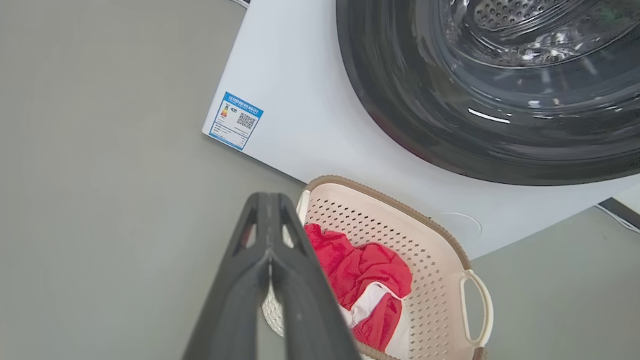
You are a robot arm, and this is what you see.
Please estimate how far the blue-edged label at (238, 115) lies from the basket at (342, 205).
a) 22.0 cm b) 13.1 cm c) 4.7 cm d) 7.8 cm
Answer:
a
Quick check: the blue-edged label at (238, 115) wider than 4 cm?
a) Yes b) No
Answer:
a
